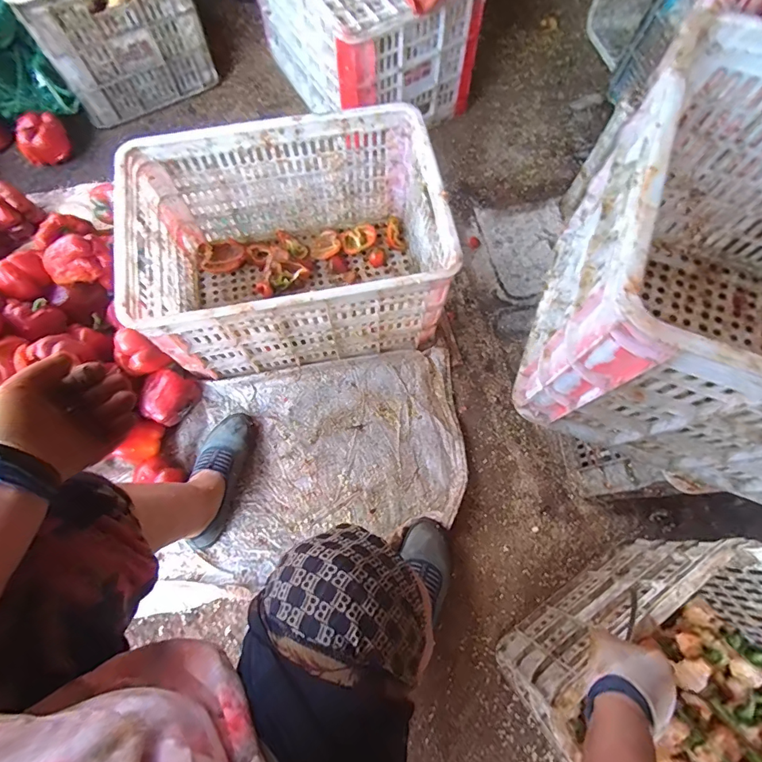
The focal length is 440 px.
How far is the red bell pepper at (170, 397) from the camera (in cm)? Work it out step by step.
Opposite edges: (144, 379), (195, 403)
Real size ≈ 10.9 cm
Size in the image = √((195 − 144)² + (403 − 379)²) = 56 px
Distance from the camera = focal length × real size ÷ size in the image = 440 × 10.9 ÷ 56 = 85.6 cm
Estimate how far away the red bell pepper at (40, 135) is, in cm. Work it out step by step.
Opposite edges: (15, 142), (71, 142)
Real size ≈ 13.3 cm
Size in the image = 71 − 15 = 56 px
Distance from the camera = focal length × real size ÷ size in the image = 440 × 13.3 ÷ 56 = 104.5 cm
